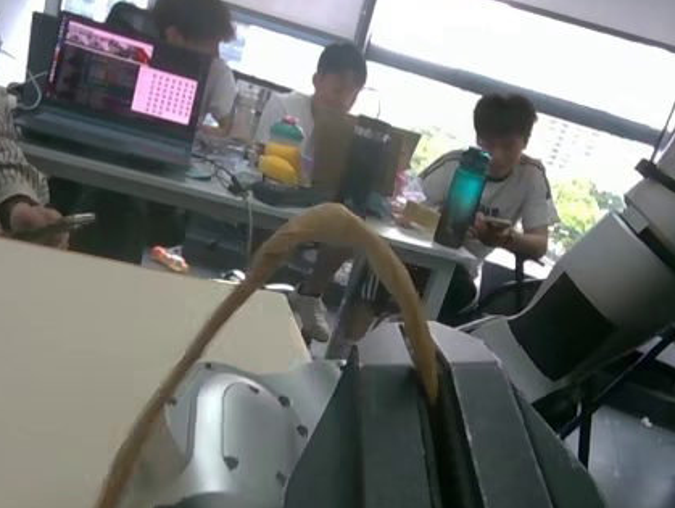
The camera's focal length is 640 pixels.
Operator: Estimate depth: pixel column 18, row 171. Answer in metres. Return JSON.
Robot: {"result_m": 1.063}
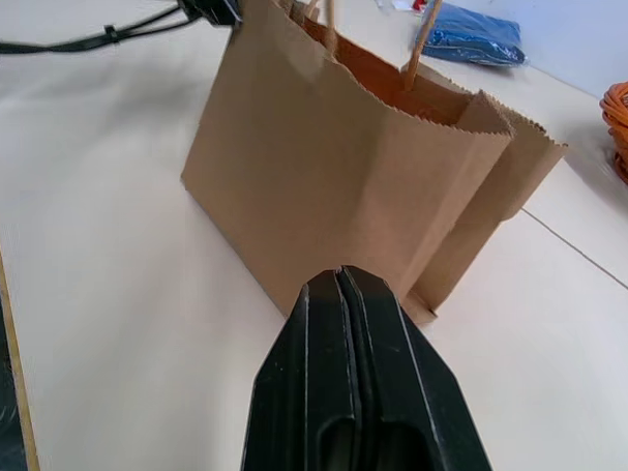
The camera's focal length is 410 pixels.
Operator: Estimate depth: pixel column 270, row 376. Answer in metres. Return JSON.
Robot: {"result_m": 0.063}
